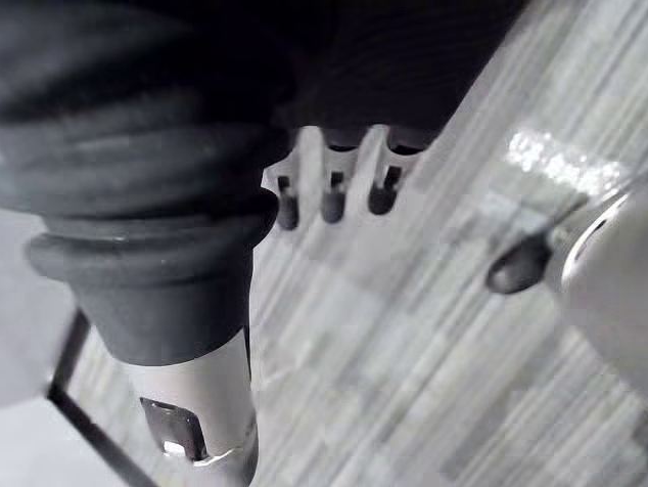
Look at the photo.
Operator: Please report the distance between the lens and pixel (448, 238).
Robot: 541 mm
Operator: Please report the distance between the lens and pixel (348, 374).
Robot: 605 mm
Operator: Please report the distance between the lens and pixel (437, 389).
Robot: 548 mm
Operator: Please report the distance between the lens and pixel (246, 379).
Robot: 73 mm
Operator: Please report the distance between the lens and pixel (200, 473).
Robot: 72 mm
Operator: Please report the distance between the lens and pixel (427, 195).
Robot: 549 mm
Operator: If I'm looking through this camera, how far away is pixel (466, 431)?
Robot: 534 mm
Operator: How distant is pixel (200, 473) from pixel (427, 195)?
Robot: 542 mm
